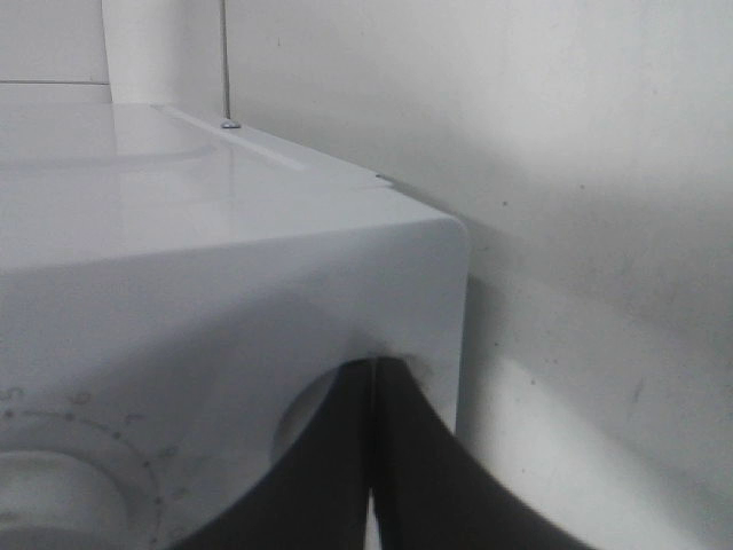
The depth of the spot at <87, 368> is 9 cm.
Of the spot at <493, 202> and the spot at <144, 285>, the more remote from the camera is the spot at <493, 202>.
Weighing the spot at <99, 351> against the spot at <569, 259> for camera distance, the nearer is the spot at <99, 351>.
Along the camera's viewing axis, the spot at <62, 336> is 9 cm out.
